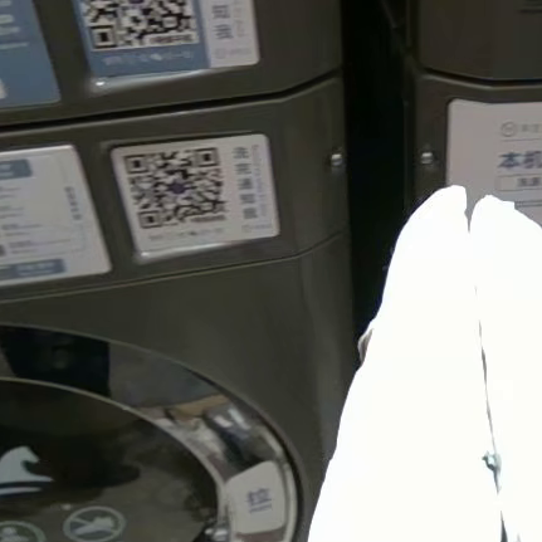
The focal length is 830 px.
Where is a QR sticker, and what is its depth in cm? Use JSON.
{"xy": [194, 182], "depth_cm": 56.3}
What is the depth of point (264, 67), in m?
0.518
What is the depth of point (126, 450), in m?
0.743
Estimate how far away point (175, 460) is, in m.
0.763
